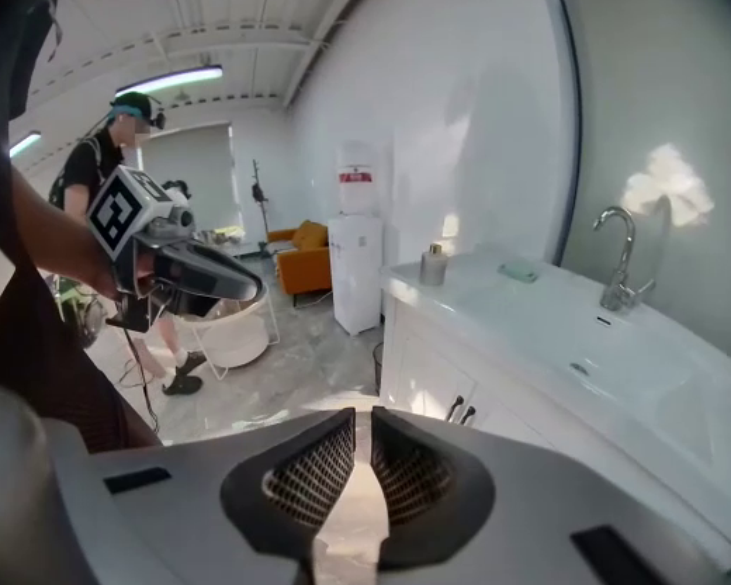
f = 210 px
What's the camera depth reading for the doors near (425, 376)?
a: 0.54 m
b: 1.08 m
=> a
Along the viewing direction, how far away is the point at (212, 170)?
a: 5.85 m
b: 11.59 m
c: 1.49 m
d: 2.95 m
=> d
How far off is the point at (248, 193) from the doors near (425, 376)?
a: 2.47 m
b: 3.97 m
c: 1.54 m
=> b
